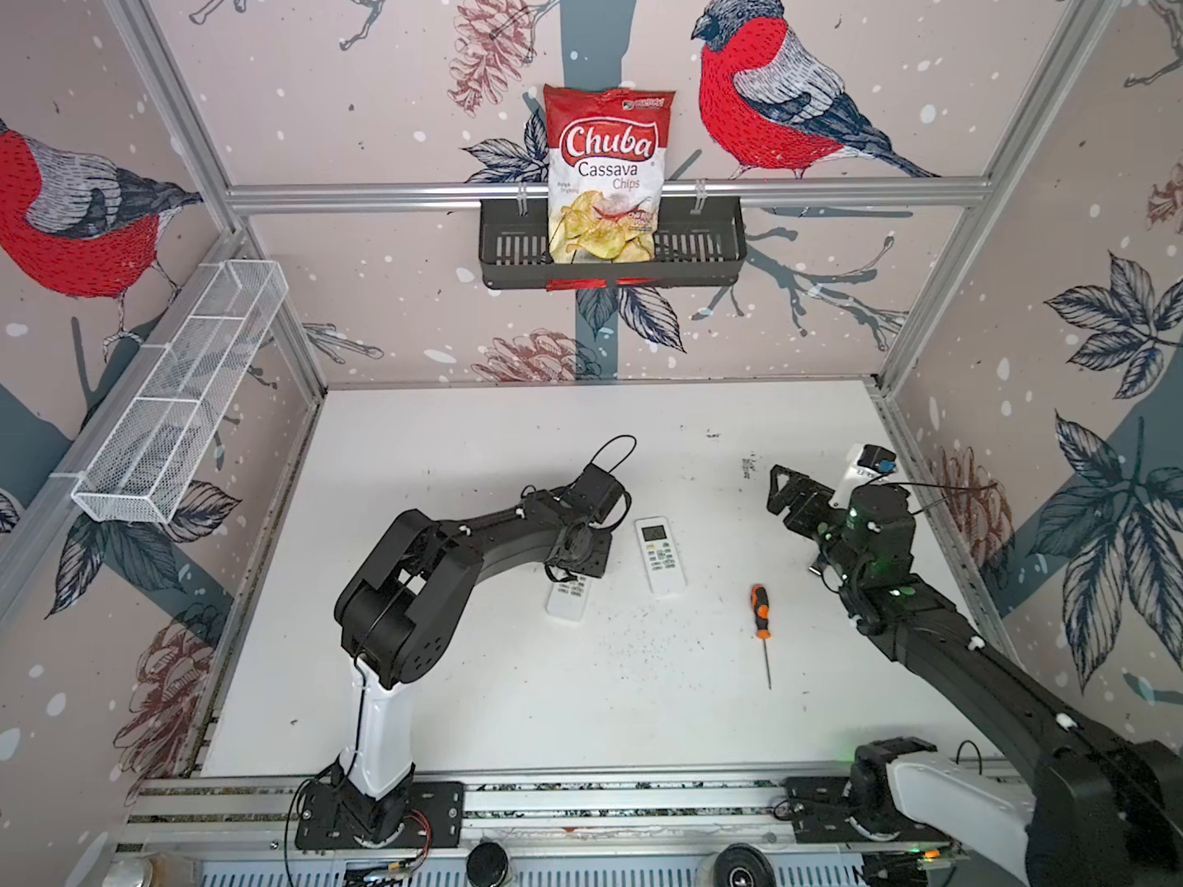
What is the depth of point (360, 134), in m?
0.91
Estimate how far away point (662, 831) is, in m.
0.74
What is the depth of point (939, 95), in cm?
85.5
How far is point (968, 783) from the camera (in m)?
0.56
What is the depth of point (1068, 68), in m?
0.80
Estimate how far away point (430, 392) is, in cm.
124.9
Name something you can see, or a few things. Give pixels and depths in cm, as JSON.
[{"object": "orange black screwdriver", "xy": [759, 599], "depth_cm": 91.3}, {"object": "white wire mesh shelf", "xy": [142, 473], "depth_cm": 70.7}, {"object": "white remote control", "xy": [665, 573], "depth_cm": 94.9}, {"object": "glass jar with lid", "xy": [132, 884], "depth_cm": 61.4}, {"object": "black round knob", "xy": [488, 867], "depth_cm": 62.5}, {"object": "Chuba cassava chips bag", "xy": [605, 147], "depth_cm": 84.1}]
